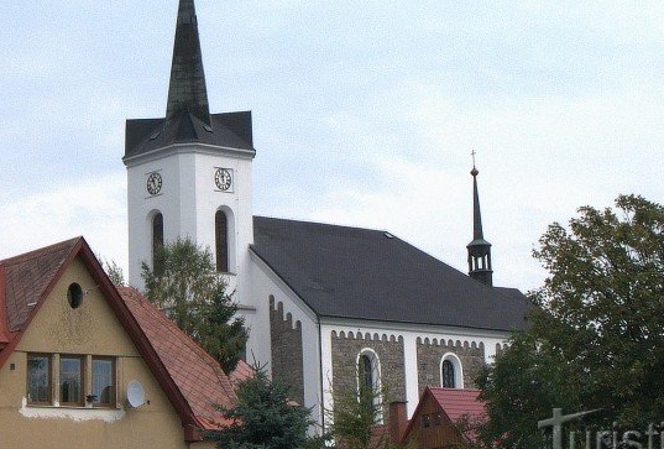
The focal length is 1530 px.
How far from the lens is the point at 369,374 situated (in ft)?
223

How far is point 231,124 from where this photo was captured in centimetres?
7314

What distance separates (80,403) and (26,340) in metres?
1.81

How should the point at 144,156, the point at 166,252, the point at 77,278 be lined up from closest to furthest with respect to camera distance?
the point at 77,278 → the point at 166,252 → the point at 144,156

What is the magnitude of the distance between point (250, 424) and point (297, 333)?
4023cm

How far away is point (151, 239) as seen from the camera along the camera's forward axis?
236 feet

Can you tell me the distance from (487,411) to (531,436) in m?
1.86

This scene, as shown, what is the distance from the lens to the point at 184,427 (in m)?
33.1

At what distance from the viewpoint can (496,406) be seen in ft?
116

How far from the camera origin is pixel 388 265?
76.7 meters

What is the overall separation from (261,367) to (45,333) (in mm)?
5581

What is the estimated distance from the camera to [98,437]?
31.8 m

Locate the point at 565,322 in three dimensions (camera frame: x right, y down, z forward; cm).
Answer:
(577, 241, 3776)

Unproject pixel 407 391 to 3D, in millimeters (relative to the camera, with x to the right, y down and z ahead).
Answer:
(3430, 7588, 69681)

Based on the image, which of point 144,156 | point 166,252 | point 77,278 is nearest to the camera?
point 77,278

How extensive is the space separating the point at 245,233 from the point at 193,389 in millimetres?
36708

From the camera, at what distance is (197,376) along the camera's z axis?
35043mm

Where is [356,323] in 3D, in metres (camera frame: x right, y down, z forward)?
(1.10, 4.40, 68.19)

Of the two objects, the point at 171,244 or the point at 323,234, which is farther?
the point at 323,234

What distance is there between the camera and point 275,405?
27.3 metres

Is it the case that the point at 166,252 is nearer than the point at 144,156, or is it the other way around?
the point at 166,252

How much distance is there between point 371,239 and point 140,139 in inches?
542

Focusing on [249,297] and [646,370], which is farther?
[249,297]
